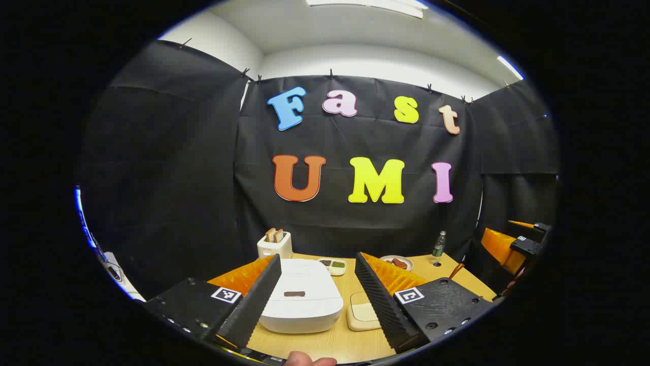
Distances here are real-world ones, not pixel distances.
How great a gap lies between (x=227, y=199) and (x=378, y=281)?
3.029 ft

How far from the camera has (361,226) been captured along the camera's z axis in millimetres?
869

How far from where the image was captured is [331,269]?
0.650m

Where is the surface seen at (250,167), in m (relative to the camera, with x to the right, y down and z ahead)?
(-0.432, -0.118, 0.874)

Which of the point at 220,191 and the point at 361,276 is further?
the point at 220,191

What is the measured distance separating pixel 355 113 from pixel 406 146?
379 mm

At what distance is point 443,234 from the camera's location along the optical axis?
0.596 m

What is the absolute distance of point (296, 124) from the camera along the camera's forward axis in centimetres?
90.6

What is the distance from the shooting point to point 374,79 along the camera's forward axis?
32.94 inches

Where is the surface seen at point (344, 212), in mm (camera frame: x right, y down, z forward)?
(109, 170, 885)

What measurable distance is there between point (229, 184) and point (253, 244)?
439 millimetres

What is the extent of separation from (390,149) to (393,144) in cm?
4.3

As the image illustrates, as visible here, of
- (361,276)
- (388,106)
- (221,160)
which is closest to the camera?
(361,276)

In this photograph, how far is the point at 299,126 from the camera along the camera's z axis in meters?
0.908

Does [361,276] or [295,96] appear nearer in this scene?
[361,276]

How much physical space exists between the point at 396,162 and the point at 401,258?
2.010 feet

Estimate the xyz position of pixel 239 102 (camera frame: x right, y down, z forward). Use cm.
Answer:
(-54.3, -60.1, 81.1)

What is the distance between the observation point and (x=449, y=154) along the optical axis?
79.9cm

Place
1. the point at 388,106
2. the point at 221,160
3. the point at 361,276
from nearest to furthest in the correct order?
the point at 361,276 → the point at 221,160 → the point at 388,106

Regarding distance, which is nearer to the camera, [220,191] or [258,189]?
[220,191]

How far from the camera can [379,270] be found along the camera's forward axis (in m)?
0.105

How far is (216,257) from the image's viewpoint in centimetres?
67.8

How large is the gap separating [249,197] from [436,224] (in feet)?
3.798
